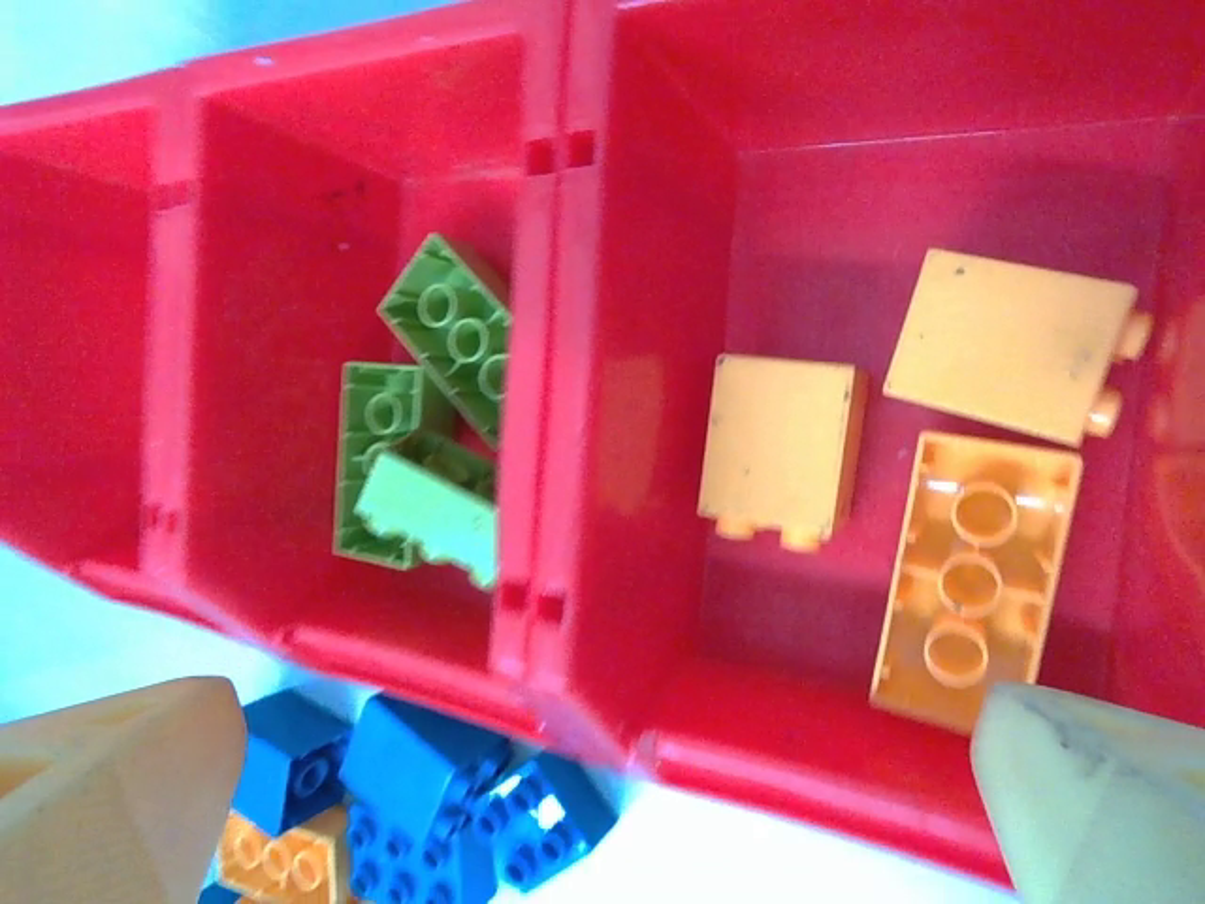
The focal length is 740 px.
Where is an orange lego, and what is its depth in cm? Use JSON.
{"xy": [989, 503], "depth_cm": 16.3}
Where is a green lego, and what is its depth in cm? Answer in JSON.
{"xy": [441, 309], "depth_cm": 23.2}
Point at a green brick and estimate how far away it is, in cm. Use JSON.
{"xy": [428, 490], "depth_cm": 19.7}
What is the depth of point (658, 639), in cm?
18.8
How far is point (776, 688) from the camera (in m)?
0.20
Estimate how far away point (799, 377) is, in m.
0.17
